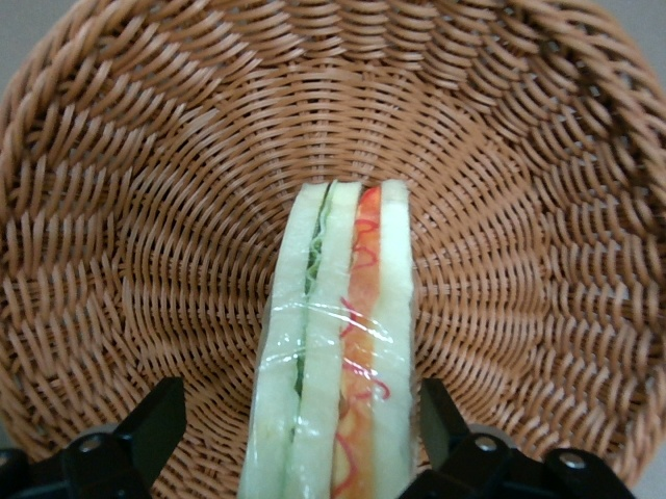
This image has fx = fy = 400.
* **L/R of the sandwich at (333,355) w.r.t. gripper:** right
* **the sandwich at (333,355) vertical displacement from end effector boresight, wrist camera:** up by 2.5 cm
